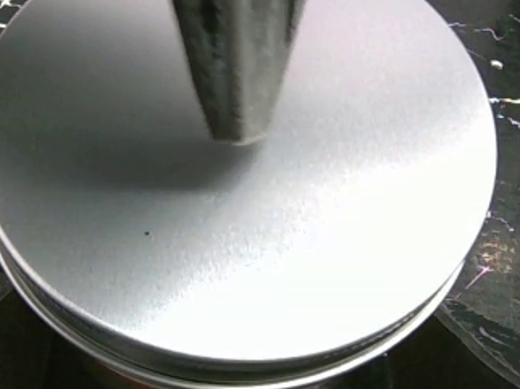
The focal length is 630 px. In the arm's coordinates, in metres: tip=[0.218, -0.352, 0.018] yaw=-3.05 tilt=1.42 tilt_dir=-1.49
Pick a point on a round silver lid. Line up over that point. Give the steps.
Round silver lid: at (192, 252)
Spot straight below the gripper: (225, 282)
Gap right in the image ≈ -0.007 m
Gap up in the image ≈ -0.022 m (measured in the arm's xy plane; from this camera angle, the point appears above the landing spot)
Image right, in the arm's axes = (cos(yaw), sin(yaw)) = (cos(-3.05), sin(-3.05)) = (-0.996, -0.091)
Image up, in the arm's axes = (-sin(yaw), cos(yaw)) = (0.091, -0.996)
Move = gap right × image right + gap up × image up = -0.007 × (-0.996, -0.091) + (-0.022) × (0.091, -0.996) = (0.005, 0.023) m
Goal = tip + move = (0.218, -0.352) + (0.005, 0.023) = (0.223, -0.329) m
Length of the move = √(0.005² + 0.023²) = 0.024 m
Already lined up (within 0.02 m)? 0.024 ≥ 0.02, so no
